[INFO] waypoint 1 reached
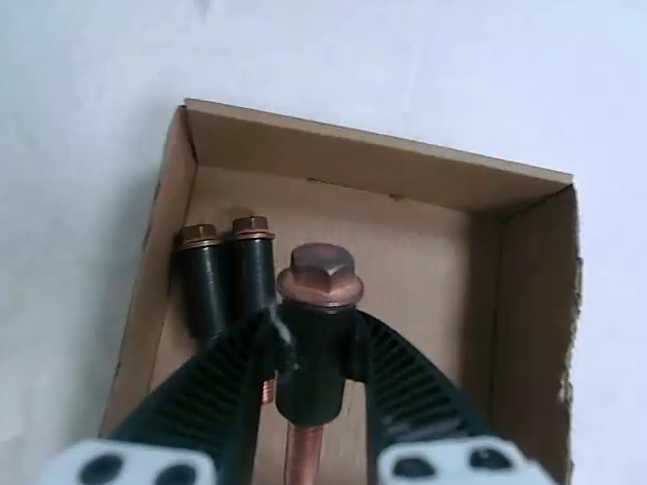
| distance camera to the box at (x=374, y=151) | 7.2 inches |
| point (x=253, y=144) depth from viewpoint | 7.5 inches |
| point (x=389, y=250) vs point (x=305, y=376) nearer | Point (x=305, y=376) |
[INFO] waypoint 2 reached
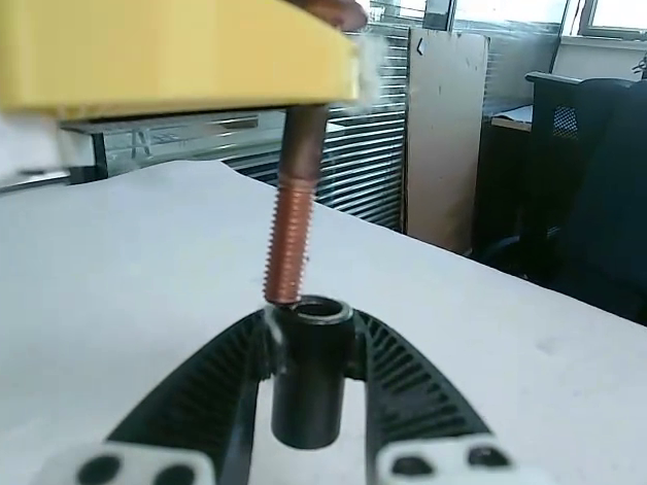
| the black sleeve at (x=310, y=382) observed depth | 4.7 inches |
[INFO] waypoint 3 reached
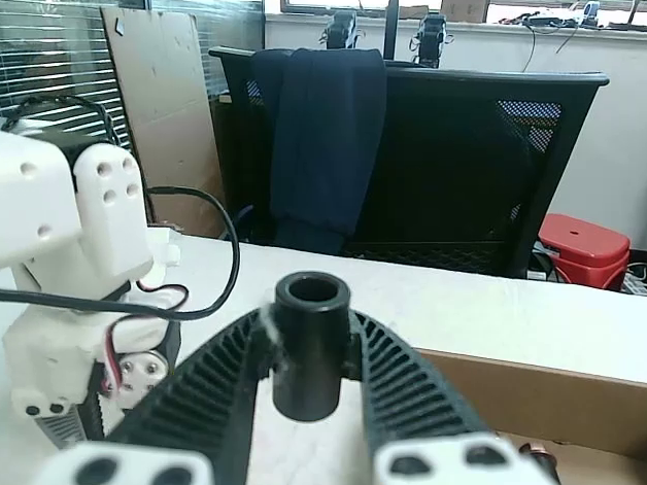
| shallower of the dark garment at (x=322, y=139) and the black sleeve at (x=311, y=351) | The black sleeve |
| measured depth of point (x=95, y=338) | 8.0 inches |
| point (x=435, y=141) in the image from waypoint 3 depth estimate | 25.6 inches |
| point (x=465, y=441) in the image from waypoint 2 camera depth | 3.2 inches |
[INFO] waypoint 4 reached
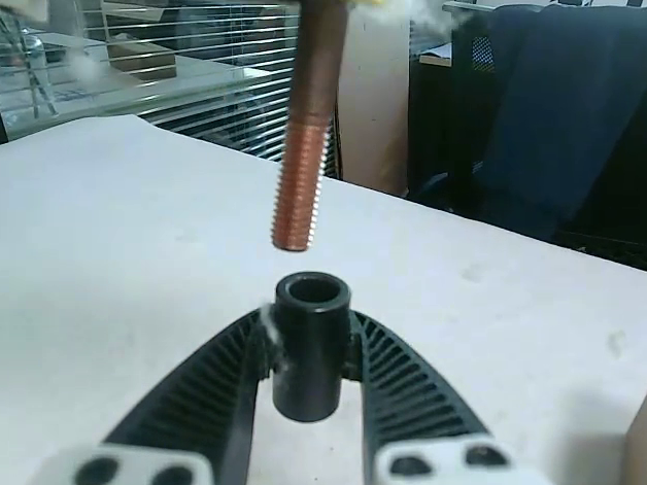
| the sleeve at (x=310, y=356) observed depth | 4.7 inches |
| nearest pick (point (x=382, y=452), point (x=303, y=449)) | Point (x=382, y=452) |
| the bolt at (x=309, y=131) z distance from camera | 3.5 inches |
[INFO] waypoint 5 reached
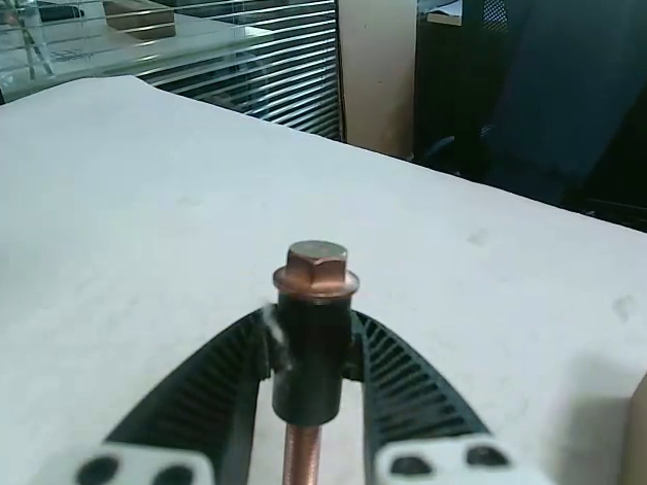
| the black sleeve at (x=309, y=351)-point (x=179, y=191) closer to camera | The black sleeve at (x=309, y=351) |
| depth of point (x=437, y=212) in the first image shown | 9.0 inches |
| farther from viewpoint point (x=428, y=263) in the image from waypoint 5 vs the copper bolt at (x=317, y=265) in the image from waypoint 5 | Point (x=428, y=263) in the image from waypoint 5 |
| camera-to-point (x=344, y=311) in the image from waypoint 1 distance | 4.6 inches |
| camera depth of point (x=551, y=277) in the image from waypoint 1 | 7.4 inches |
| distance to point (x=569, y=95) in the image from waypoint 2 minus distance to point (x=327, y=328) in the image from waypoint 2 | 18.9 inches |
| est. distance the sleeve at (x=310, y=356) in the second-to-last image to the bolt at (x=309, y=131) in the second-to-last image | 2.3 inches |
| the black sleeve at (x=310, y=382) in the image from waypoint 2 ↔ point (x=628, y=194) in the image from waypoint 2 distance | 22.0 inches |
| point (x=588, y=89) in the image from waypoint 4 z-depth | 20.1 inches |
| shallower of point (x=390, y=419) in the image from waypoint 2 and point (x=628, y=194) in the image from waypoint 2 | Point (x=390, y=419) in the image from waypoint 2 |
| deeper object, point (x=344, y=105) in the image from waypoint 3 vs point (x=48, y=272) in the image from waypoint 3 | Point (x=344, y=105) in the image from waypoint 3 |
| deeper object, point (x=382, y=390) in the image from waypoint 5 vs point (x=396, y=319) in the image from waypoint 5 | Point (x=396, y=319) in the image from waypoint 5 |
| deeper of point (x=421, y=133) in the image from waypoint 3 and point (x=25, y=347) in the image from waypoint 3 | Point (x=421, y=133) in the image from waypoint 3 |
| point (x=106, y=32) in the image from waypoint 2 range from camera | 2.4 inches |
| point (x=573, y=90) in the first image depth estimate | 10.2 inches |
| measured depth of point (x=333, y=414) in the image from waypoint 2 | 4.9 inches |
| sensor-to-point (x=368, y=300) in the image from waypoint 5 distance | 12.6 inches |
